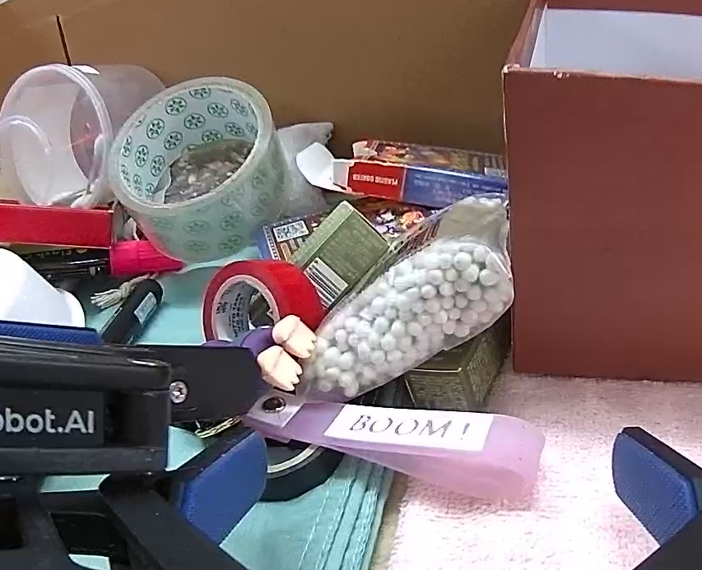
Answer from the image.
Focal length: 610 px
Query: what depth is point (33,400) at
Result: 7.9 centimetres
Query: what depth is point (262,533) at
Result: 17.5 centimetres
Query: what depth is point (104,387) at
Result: 8.5 centimetres
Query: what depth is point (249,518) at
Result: 18.1 centimetres
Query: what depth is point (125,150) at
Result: 30.9 centimetres
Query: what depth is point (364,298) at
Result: 19.7 centimetres
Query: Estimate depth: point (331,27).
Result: 33.8 centimetres
